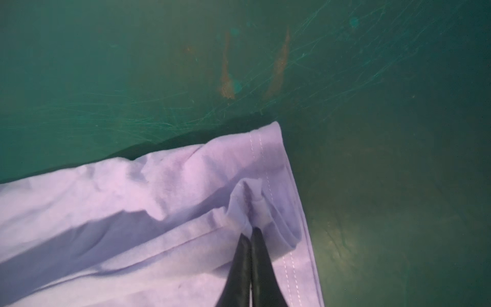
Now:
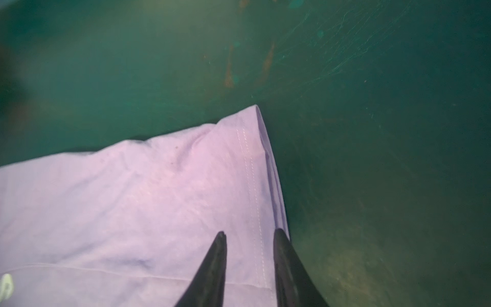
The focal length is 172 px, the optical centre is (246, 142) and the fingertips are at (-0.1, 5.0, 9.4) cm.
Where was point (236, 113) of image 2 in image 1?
[248, 133]
